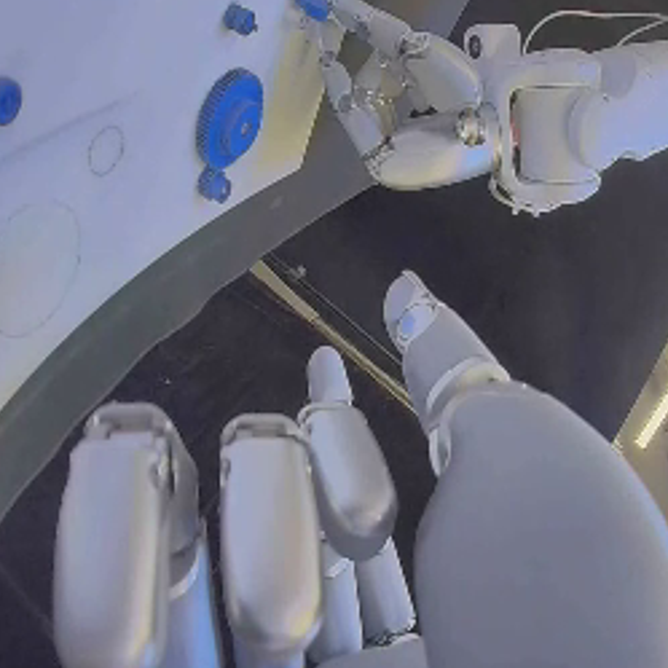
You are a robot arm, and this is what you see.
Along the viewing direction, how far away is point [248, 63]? 24.9 cm
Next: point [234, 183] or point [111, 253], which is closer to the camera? point [111, 253]
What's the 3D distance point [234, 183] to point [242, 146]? 6.2 cm
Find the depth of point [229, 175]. 31.4 cm
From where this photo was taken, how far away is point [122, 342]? 28.6 cm
